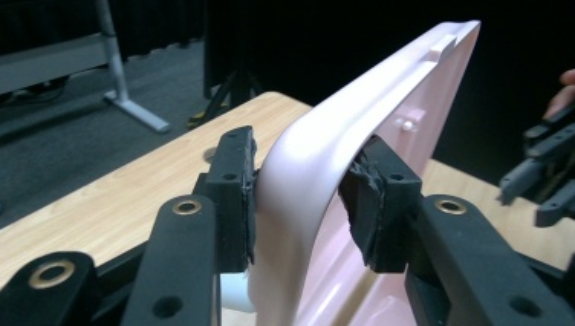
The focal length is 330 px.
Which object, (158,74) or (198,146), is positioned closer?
(198,146)

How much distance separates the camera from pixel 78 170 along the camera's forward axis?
137.5 cm

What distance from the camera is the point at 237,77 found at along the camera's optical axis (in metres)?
1.523

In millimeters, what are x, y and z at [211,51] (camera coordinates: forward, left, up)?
(1466, 339, 499)

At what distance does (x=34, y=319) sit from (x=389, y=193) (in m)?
0.072

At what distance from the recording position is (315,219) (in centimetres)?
8.7

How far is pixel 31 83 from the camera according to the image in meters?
1.376

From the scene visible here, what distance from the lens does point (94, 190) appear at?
44.5 centimetres

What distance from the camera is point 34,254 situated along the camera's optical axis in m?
0.360

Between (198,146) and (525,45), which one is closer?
(198,146)

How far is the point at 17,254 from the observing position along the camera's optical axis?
358 millimetres

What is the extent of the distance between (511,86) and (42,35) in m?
2.210

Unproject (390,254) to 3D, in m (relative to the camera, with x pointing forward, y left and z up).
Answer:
(0.087, -0.027, -0.024)

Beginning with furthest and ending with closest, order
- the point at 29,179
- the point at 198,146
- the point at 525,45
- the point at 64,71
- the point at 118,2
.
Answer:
the point at 118,2 → the point at 64,71 → the point at 29,179 → the point at 525,45 → the point at 198,146

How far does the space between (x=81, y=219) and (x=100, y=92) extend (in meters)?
1.748

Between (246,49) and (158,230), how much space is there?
1.460 meters

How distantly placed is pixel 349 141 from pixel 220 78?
1571 millimetres

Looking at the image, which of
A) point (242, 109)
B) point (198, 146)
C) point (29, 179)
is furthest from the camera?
point (29, 179)

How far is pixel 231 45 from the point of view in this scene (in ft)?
4.890

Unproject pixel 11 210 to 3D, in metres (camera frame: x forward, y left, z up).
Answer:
(1.185, 1.028, -0.177)

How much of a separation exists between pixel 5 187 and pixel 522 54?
70.02 inches

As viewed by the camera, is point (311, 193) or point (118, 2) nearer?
point (311, 193)

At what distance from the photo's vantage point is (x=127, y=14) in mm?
2084
